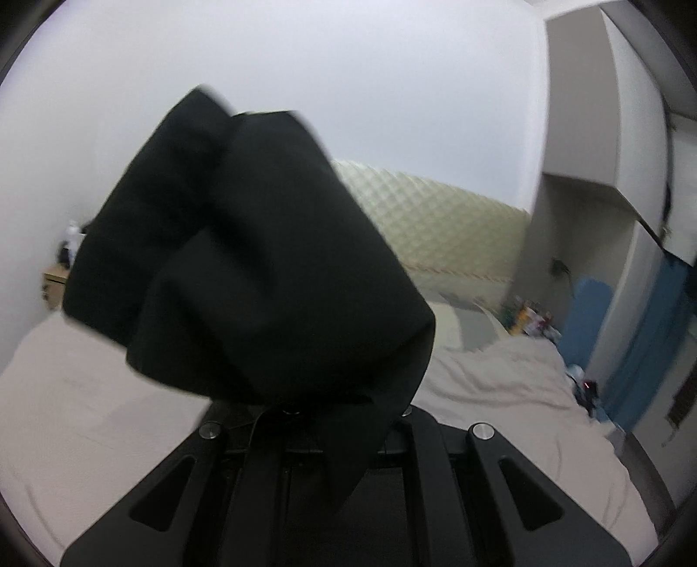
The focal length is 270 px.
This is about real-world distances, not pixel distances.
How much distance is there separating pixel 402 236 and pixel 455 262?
26.5 centimetres

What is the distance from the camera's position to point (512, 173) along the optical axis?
1032 mm

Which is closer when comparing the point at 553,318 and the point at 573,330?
the point at 573,330

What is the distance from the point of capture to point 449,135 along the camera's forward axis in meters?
0.951

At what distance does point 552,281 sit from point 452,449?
5.302ft

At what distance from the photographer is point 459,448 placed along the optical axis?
65 millimetres

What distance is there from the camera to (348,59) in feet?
2.629

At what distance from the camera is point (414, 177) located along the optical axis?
939mm

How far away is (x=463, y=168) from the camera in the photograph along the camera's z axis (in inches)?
39.65

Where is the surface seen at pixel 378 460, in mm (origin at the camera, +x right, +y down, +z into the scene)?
(9, 50, 64)

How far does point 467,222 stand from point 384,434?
1098mm

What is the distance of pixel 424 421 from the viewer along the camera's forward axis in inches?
2.86

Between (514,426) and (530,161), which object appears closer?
(514,426)

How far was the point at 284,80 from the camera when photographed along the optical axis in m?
0.816

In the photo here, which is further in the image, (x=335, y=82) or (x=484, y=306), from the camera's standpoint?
(x=484, y=306)

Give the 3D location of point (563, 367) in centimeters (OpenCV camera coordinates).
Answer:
(80.8, 30.2, 71.9)

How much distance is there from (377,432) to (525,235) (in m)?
1.352

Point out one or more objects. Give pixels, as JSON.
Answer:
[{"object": "small nightstand", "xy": [54, 283]}]
